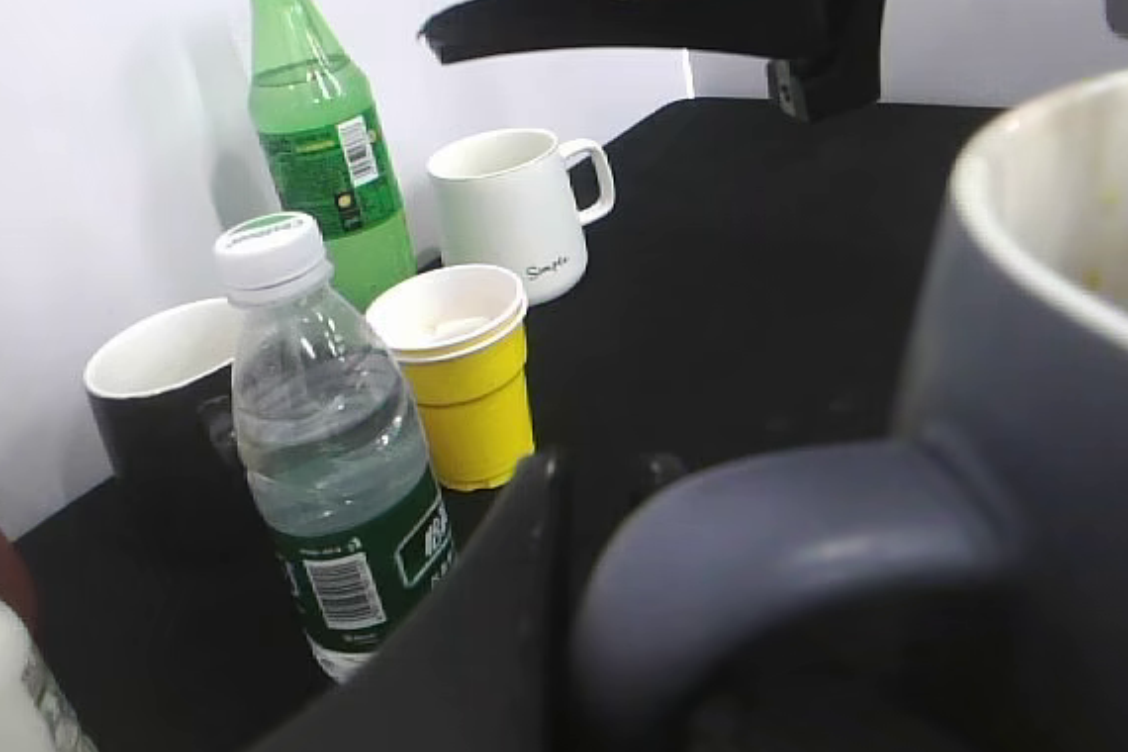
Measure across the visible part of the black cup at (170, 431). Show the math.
True span ≈ 11.5 cm
Edges: (158, 315), (184, 555)
Span in the image = √((184 - 158)² + (555 - 315)²) = 241 px
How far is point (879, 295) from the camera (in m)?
0.526
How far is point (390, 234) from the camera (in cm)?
52.5
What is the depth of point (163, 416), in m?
0.404
